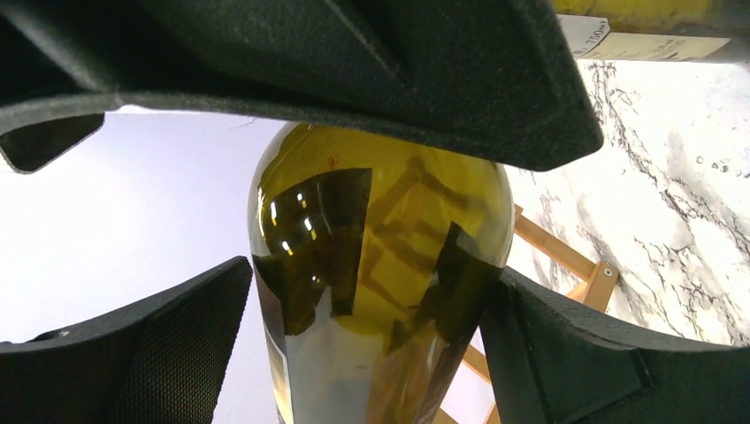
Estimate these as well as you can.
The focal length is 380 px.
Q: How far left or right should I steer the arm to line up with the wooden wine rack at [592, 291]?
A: Right: 203 mm.
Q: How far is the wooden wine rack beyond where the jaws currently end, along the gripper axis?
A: 88 mm.
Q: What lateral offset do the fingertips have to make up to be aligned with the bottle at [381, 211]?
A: Right: 8 mm.
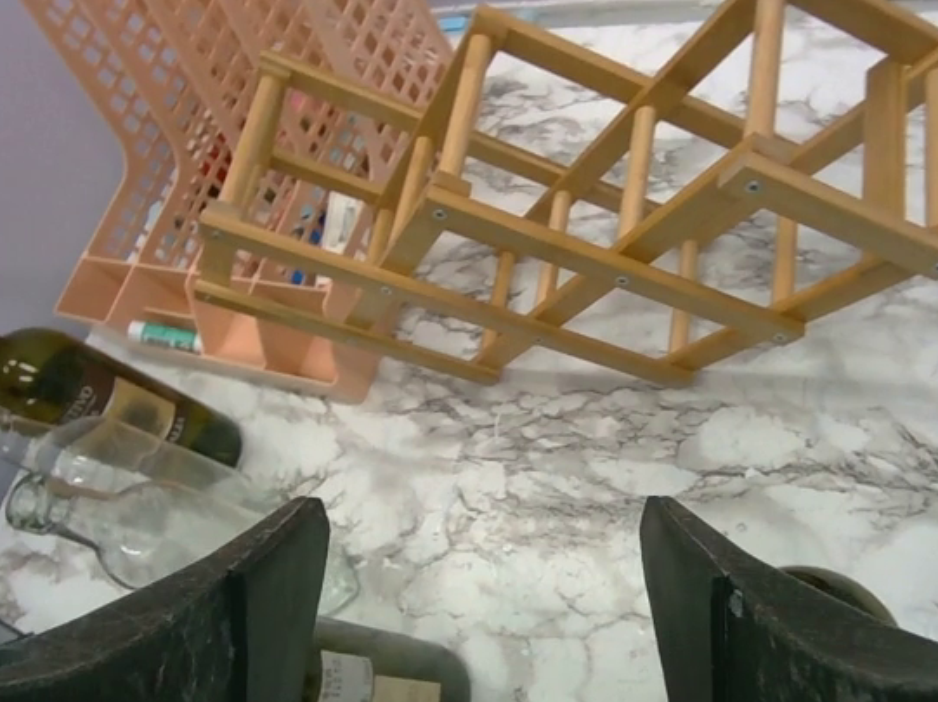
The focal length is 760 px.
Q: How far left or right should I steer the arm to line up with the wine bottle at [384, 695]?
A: Left: 66 mm.
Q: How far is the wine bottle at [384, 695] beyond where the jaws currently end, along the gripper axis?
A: 66 mm.
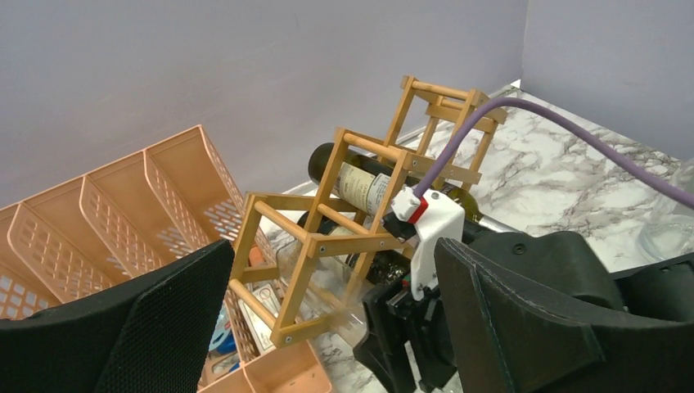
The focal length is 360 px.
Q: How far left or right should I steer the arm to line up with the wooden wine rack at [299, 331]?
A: Left: 47 mm.
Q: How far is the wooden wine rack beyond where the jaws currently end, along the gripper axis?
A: 57 mm.
